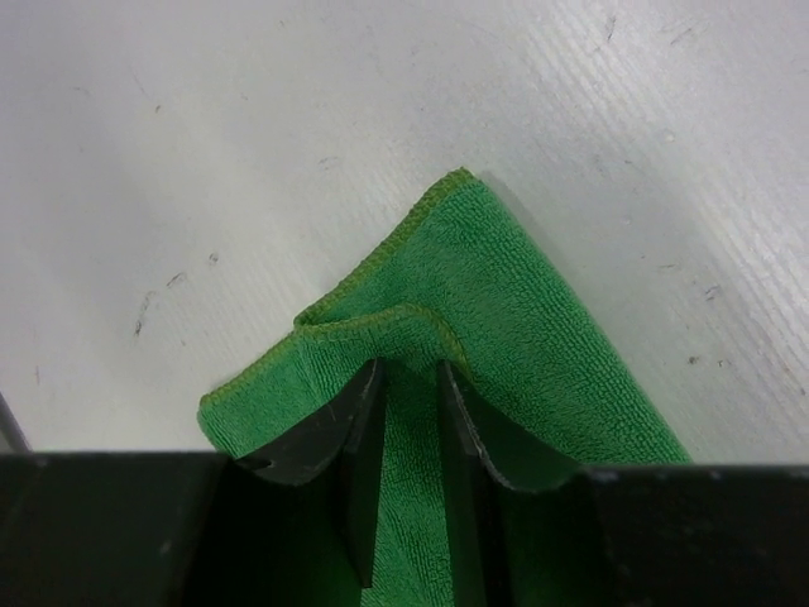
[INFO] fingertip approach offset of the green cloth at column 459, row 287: 1.8 centimetres
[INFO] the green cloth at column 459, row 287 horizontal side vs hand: right
